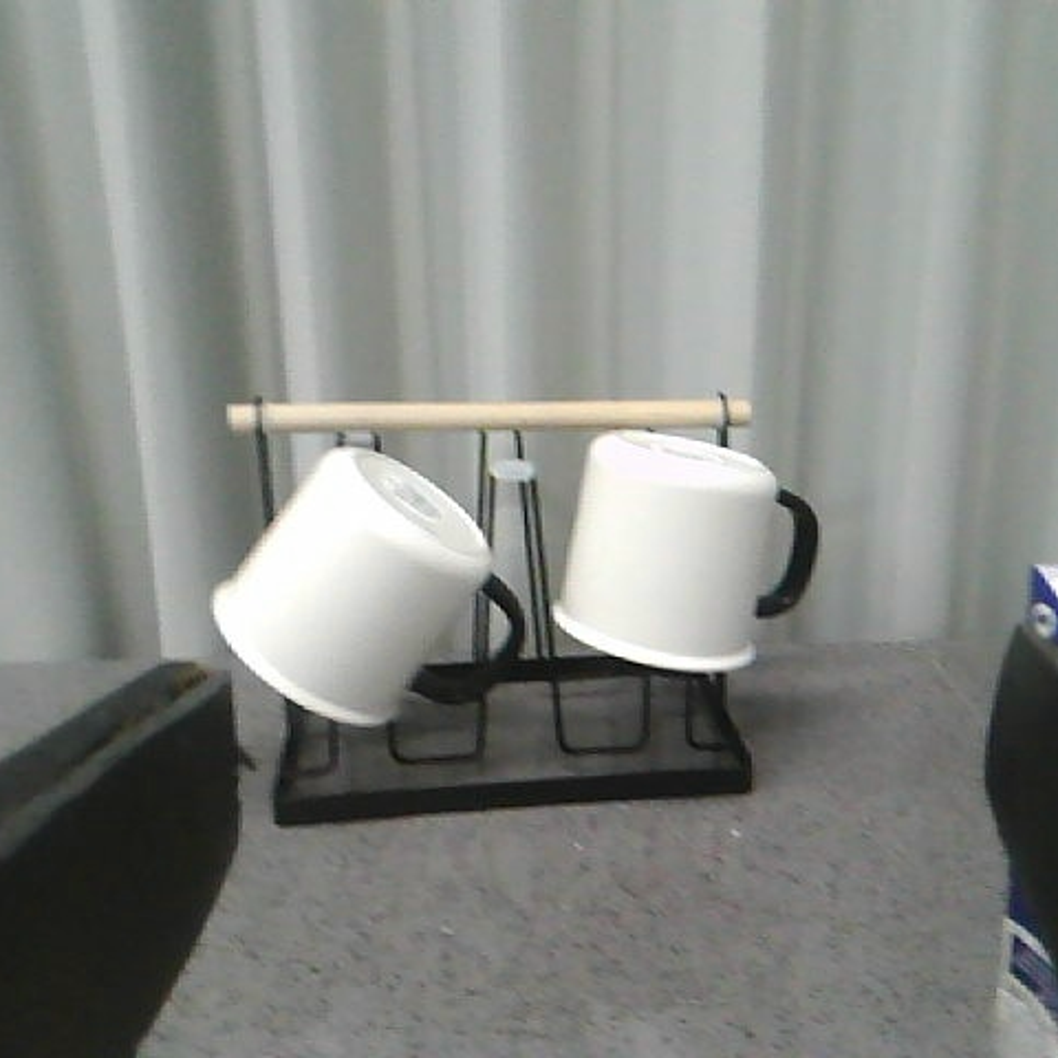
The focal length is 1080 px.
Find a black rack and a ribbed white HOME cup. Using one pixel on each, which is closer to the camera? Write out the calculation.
Black rack: at (567, 728), depth ≈ 57.2 cm
Ribbed white HOME cup: at (362, 571), depth ≈ 44.0 cm
Depths: 44.0 < 57.2
Answer: ribbed white HOME cup
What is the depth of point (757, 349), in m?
0.632
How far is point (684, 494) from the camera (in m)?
0.452
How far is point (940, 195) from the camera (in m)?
0.623
